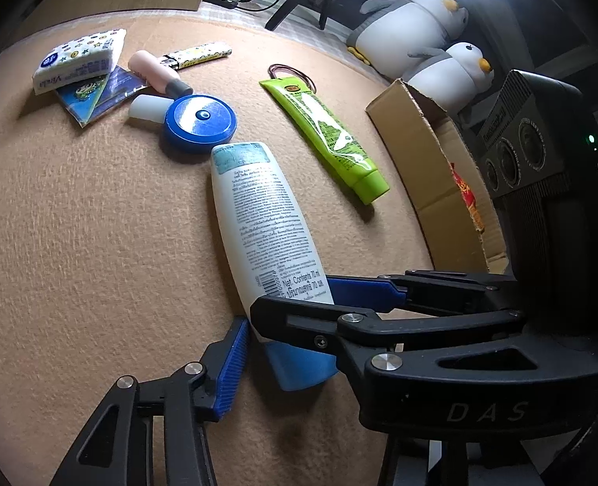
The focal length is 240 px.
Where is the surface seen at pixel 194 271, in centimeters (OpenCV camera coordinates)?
(-5.5, 1.5, 11.9)

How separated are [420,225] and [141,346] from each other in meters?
0.274

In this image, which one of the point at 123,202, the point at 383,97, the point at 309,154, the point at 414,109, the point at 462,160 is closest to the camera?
the point at 123,202

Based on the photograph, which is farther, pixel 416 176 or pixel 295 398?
pixel 416 176

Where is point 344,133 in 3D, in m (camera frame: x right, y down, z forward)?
(0.041, -0.099, 0.199)

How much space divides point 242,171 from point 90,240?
93 millimetres

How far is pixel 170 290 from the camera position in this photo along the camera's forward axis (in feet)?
0.358

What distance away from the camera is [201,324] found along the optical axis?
0.112 m

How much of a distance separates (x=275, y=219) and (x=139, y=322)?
87mm

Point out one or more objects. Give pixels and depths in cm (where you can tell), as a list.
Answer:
- red pouch [468, 199]
- green tube [323, 131]: 19.1 cm
- open cardboard box [425, 147]: 21.7 cm
- blue cap [301, 368]: 10.6 cm

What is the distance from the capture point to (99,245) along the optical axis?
0.310 feet

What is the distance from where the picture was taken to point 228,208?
0.121 m

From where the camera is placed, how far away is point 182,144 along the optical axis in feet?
0.421

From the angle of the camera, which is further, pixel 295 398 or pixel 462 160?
pixel 462 160

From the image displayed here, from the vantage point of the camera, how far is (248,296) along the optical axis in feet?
0.371

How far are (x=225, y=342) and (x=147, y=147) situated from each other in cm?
12.6

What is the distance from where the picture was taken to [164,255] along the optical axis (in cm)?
11.2

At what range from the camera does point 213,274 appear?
0.124 metres
